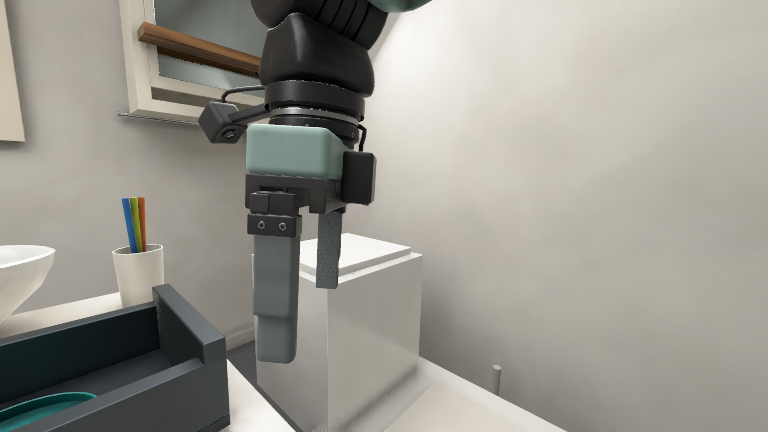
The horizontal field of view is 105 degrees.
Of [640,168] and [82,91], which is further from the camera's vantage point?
[82,91]

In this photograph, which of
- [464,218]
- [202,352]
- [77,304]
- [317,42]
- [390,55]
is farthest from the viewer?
[390,55]

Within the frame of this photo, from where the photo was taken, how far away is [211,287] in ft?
5.78

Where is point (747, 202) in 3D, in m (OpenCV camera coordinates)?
(0.771, -0.029, 0.629)

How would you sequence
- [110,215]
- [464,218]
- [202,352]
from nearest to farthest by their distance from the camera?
[202,352], [464,218], [110,215]

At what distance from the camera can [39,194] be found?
122.1 centimetres

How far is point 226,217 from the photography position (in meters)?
1.78

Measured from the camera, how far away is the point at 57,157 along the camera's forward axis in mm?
1246

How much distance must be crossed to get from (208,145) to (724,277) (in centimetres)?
207.9

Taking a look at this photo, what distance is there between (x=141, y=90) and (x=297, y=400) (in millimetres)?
1354

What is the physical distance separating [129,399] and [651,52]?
43.22 inches

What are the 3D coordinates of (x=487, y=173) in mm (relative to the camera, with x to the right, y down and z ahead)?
(346, -142, 993)

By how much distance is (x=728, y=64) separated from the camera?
2.063ft

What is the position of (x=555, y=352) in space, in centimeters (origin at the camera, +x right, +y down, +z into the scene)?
(52.3, 41.7, 90.6)

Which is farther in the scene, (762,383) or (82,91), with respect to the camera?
(82,91)

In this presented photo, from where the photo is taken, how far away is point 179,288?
1637 mm

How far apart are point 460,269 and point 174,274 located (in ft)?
4.97

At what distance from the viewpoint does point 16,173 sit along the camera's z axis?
1170 mm

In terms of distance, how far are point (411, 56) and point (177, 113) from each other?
1.06 metres

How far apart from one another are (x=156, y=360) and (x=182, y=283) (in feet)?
5.00

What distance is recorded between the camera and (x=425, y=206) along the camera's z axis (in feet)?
3.84

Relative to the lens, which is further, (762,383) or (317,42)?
(762,383)

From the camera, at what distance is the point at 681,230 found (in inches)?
27.54
